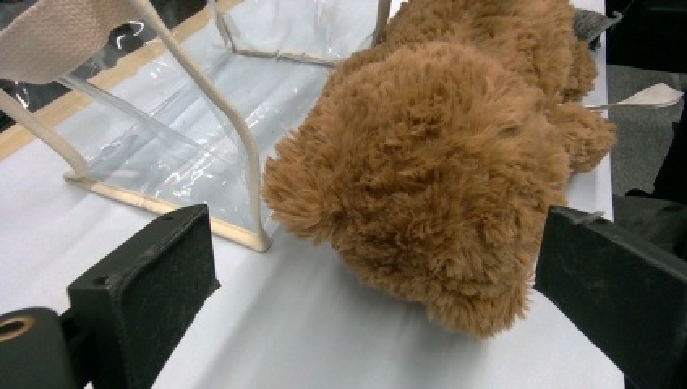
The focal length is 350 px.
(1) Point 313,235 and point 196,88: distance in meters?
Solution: about 0.310 meters
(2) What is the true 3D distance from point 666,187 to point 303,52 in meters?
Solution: about 0.524 meters
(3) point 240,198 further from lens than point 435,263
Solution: yes
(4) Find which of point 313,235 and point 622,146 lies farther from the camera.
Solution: point 622,146
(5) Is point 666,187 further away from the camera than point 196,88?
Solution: yes
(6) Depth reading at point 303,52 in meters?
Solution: about 0.425 meters
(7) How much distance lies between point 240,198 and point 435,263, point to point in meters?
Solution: about 0.189 meters
